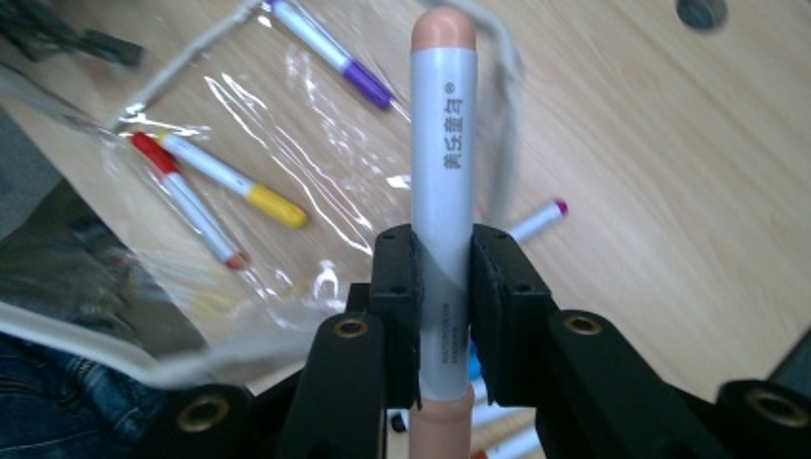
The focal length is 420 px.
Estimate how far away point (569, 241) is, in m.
0.342
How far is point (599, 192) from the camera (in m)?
0.350
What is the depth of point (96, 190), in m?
0.326
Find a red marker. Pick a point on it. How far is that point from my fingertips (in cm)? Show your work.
Where the fingertips would meet: pixel (437, 253), depth ≈ 11.2 cm
Red marker: pixel (192, 207), depth ≈ 31.7 cm
Ahead = object depth − fingertip depth = 31.7 − 11.2 = 20.5 cm
Right of the fingertips ≈ -17.1 cm
Down from the fingertips ≈ -2.3 cm
Total distance = √(ahead² + right² + down²) = √(20.5² + (-17.1)² + (-2.3)²) = 26.8 cm
